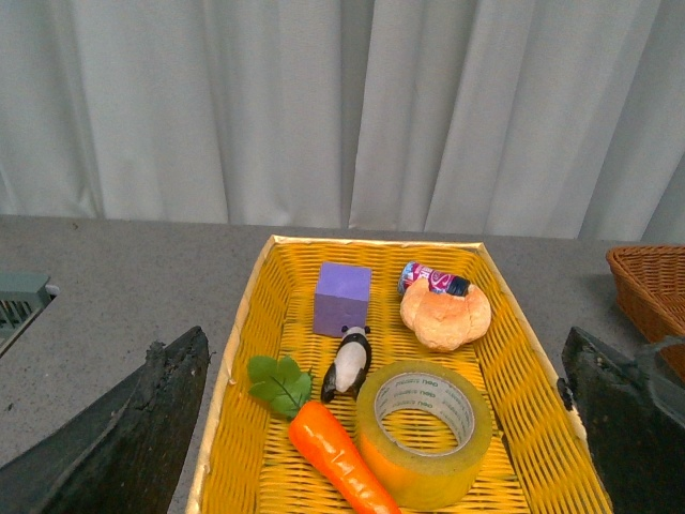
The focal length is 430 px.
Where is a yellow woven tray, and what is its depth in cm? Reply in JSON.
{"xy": [538, 470], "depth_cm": 34.6}
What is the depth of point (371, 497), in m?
0.315
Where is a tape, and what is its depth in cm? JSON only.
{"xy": [422, 481], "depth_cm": 31.1}
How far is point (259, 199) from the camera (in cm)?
69.5
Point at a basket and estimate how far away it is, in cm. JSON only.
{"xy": [648, 272], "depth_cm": 57.4}
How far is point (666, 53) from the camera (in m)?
0.579
